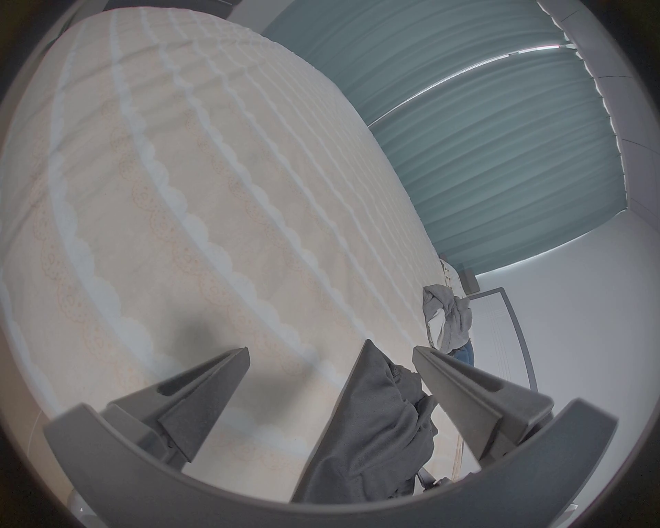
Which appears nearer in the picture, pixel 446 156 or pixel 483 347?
pixel 483 347

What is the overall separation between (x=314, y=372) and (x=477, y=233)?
1.827 metres

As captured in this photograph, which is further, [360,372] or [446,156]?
[446,156]

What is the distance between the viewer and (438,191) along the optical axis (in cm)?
129.3

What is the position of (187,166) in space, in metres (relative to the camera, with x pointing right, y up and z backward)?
(-0.121, 0.083, -0.114)

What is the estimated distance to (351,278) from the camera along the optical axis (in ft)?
0.802

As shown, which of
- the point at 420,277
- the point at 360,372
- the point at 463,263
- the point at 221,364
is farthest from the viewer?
the point at 463,263

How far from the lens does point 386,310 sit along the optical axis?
0.297 metres

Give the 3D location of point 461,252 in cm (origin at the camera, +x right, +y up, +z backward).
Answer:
(127.5, 11.3, -147.7)

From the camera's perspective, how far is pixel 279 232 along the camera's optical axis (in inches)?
6.85

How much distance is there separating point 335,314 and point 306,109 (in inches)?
17.38

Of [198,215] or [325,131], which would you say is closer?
[198,215]

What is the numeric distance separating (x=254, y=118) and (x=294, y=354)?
29.3cm

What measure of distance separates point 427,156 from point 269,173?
1514mm

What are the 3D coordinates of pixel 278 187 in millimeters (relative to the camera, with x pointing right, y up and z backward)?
(-59, 88, -191)

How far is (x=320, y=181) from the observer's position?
264 millimetres

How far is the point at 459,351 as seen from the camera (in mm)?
580

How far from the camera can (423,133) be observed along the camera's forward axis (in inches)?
43.11

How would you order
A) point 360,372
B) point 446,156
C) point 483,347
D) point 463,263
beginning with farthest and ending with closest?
point 463,263 > point 446,156 > point 483,347 > point 360,372

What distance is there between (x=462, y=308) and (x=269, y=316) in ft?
1.982

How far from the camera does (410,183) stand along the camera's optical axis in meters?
1.357

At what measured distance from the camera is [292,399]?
125 mm

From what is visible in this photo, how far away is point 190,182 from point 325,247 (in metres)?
0.160
